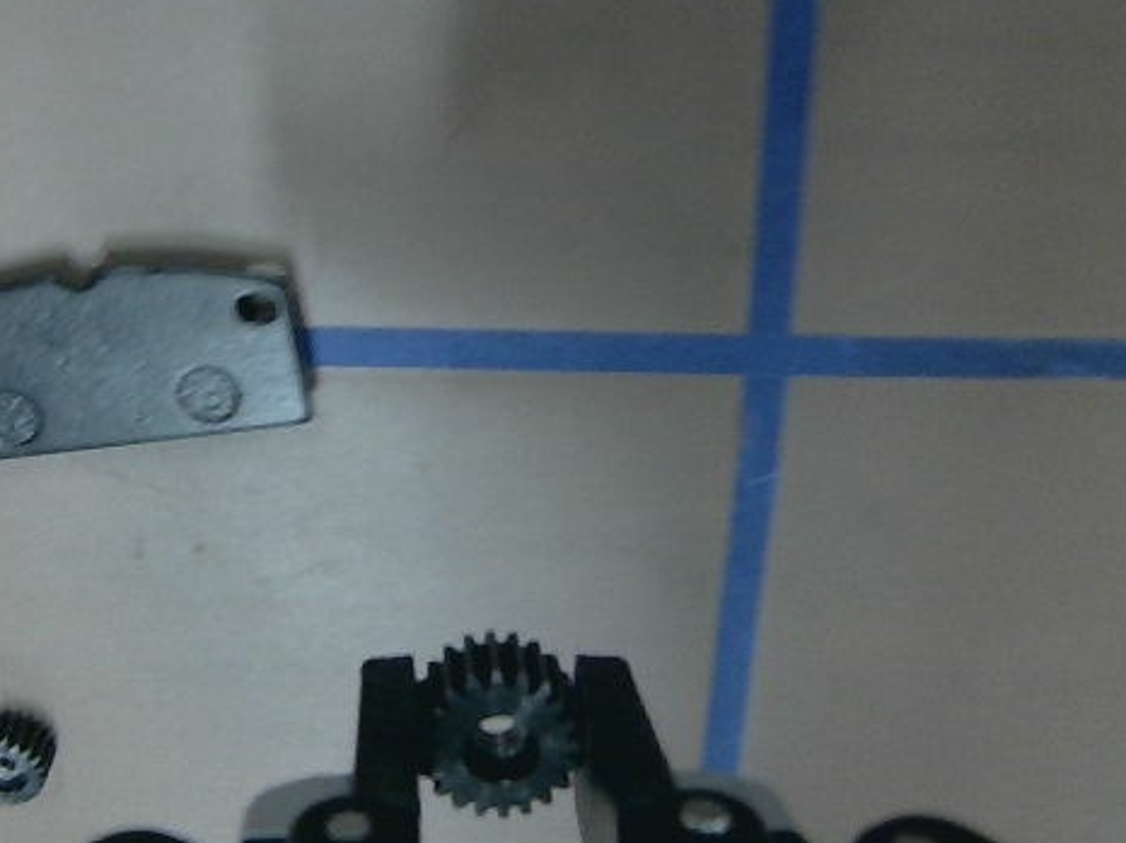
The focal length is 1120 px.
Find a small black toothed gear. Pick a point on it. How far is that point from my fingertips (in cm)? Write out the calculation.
Where the fingertips would meet: pixel (494, 725), depth ~ 16.0 cm
Small black toothed gear: pixel (501, 694), depth ~ 14.3 cm
Forward = object depth - fingertip depth = 14.3 - 16.0 = -1.7 cm
Right of the fingertips ~ 0.0 cm
Down from the fingertips ~ -1.0 cm
Distance = sqrt(forward**2 + right**2 + down**2) = sqrt((-1.7)**2 + 0.0**2 + (-1.0)**2) = 2.0 cm
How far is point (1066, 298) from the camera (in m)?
0.250
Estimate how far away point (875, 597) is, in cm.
27.8
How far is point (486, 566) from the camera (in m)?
0.275
